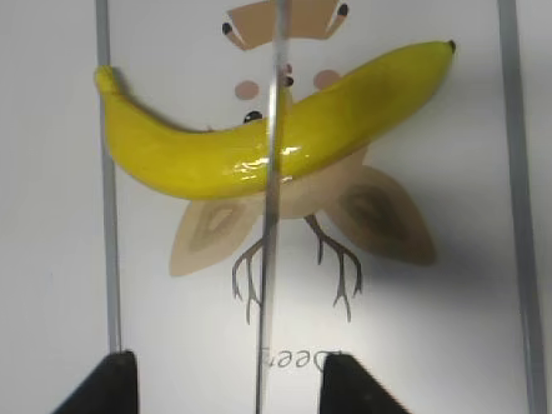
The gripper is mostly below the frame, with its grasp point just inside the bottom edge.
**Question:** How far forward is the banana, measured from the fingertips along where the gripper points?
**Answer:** ~19.8 cm

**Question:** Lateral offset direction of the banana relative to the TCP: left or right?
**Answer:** Left

